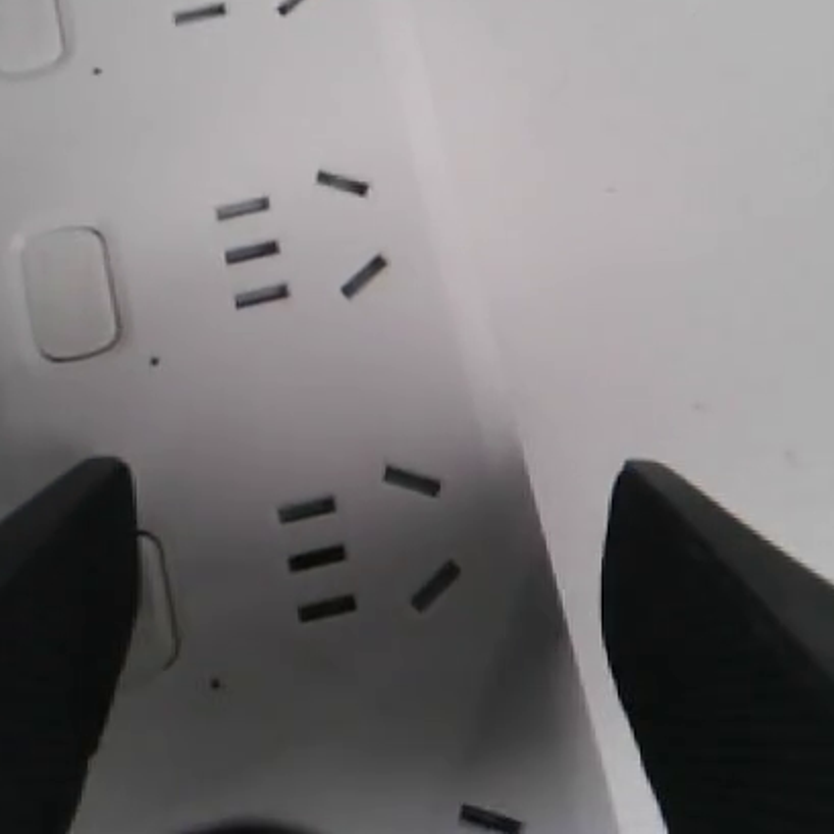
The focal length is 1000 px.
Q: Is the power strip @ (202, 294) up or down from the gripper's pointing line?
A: Up.
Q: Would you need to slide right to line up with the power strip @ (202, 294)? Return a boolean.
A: False
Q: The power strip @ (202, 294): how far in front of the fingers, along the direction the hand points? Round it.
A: About 3cm.
